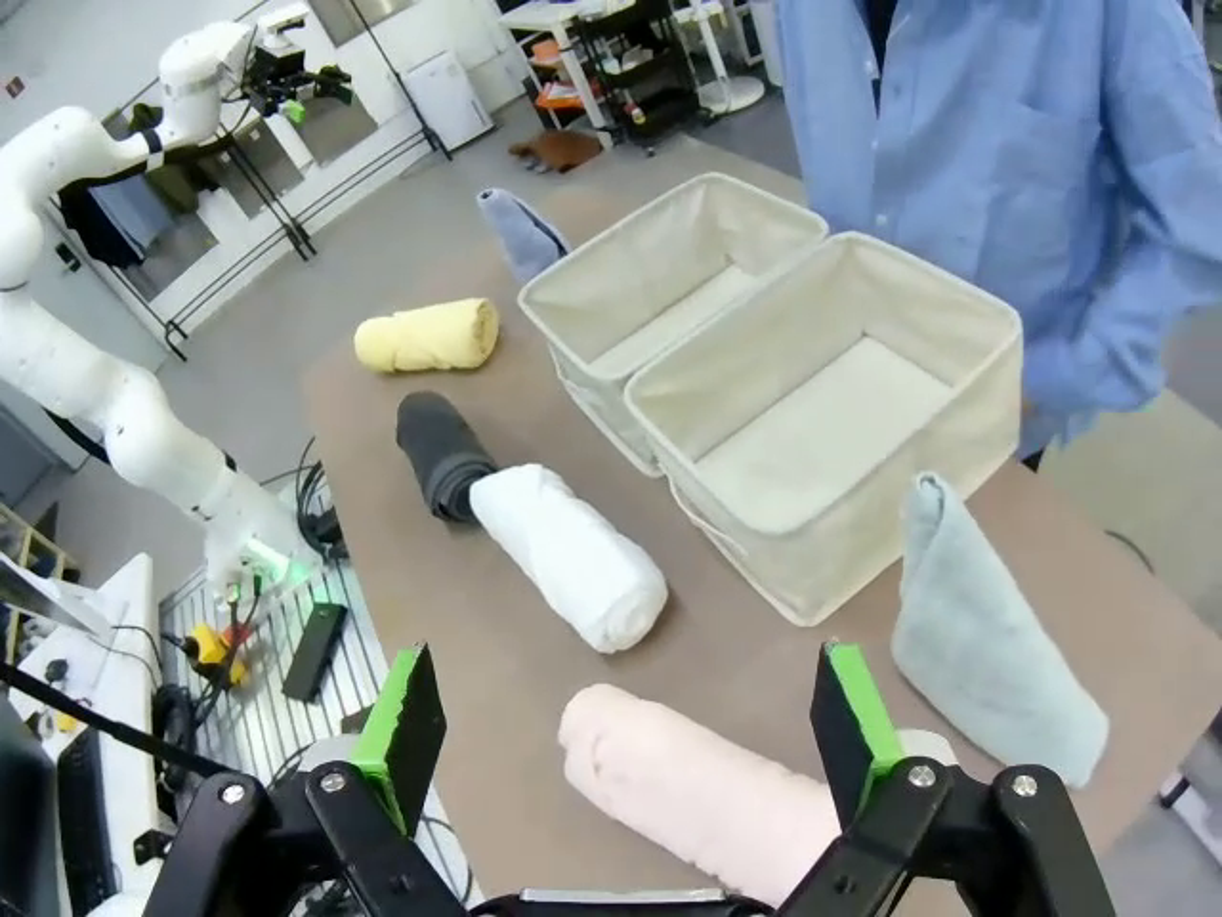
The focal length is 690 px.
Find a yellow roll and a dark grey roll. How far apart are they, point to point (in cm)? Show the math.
Yellow roll: at (428, 335), depth ≈ 89.9 cm
Dark grey roll: at (443, 451), depth ≈ 71.8 cm
Offset in the image plane ≈ 17.7 cm
Depth offset = 89.9 − 71.8 = 18.1 cm
Distance = √(offset in the image plane² + depth offset²) = √(17.7² + 18.1²) = 25.3 cm
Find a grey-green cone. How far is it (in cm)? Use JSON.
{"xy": [991, 631], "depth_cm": 37.0}
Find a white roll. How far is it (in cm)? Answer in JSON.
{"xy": [568, 556], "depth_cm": 57.8}
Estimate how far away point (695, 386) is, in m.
0.628
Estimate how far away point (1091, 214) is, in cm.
48.2
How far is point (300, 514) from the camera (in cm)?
105.5
